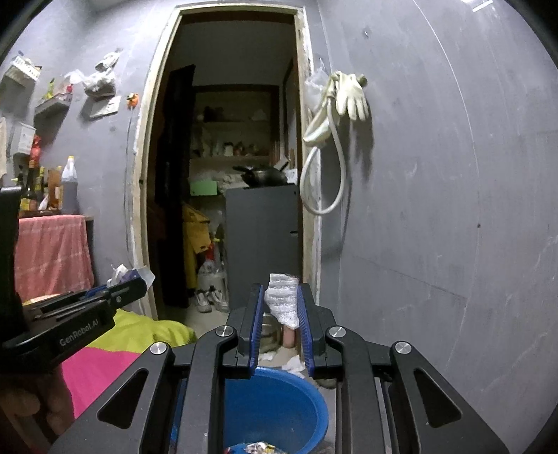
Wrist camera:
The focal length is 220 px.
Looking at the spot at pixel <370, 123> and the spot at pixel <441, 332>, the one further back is the spot at pixel <370, 123>.
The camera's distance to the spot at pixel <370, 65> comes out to 0.531 m.
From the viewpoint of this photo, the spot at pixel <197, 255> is 1.700 m away.
